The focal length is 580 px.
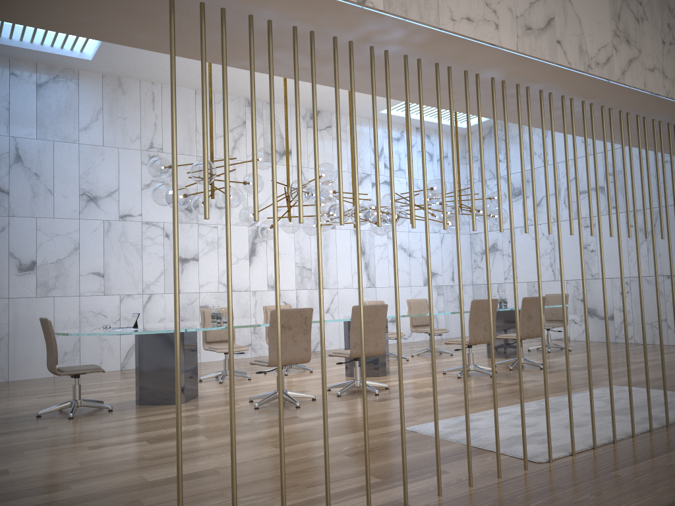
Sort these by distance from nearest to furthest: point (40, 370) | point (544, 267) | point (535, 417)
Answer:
point (535, 417)
point (40, 370)
point (544, 267)

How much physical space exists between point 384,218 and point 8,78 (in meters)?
6.35

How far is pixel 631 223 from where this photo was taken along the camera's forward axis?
36.3ft

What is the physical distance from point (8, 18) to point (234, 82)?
7922 millimetres

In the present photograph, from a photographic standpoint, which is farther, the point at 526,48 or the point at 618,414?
the point at 618,414

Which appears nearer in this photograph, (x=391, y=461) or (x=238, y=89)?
(x=391, y=461)

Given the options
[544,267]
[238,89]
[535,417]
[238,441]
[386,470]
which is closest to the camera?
[386,470]

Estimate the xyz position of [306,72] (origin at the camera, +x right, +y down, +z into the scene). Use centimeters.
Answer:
(-19, -112, 364)

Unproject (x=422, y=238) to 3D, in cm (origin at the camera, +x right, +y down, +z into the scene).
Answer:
(199, -33, 1362)

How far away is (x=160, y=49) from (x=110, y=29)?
32 centimetres

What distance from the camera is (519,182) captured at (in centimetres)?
1325

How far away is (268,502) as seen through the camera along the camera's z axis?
318 centimetres

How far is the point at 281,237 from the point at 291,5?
8847 mm

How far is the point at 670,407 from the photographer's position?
515 cm

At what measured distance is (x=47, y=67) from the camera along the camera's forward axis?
9433mm

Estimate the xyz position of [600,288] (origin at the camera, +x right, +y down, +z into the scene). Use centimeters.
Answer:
(522, 71, 1159)

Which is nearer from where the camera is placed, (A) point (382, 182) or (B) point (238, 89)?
(B) point (238, 89)

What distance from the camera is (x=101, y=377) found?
8817mm

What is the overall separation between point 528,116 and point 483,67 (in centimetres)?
49

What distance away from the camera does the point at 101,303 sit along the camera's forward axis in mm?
9596

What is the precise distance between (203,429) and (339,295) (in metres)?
7.29

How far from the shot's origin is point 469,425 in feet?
11.0

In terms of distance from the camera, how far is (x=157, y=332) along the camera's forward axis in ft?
18.4
